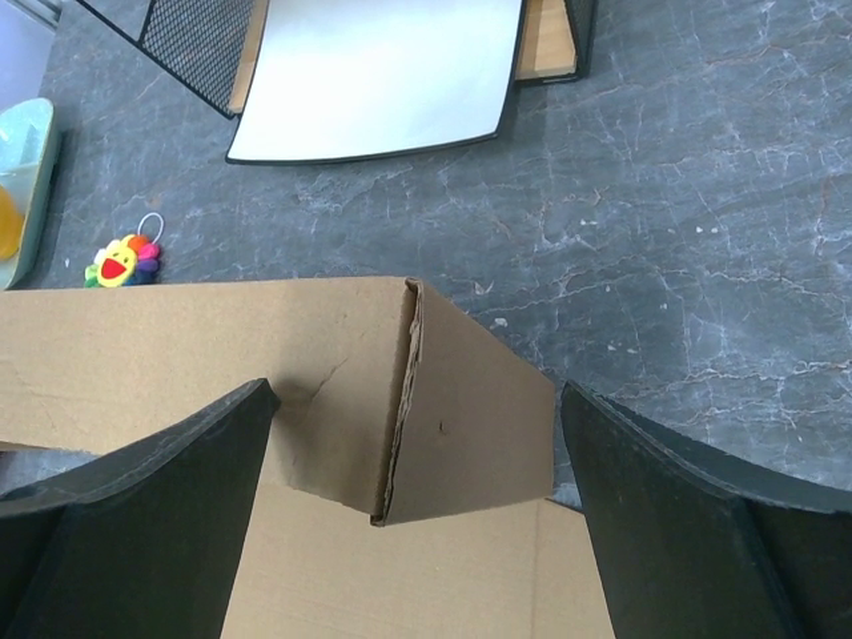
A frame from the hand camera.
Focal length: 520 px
Which side of the fingers is the rainbow plush flower on, and how far over? [inches]
Answer: Left: 9.8in.
How deep is the rainbow plush flower relative to the fingertips, in the gripper's pointing direction? [inches]
Answer: 9.7in.
whats the distance to the box at column 413, row 420 from the gripper fingers
[inches]
Answer: 0.5in.
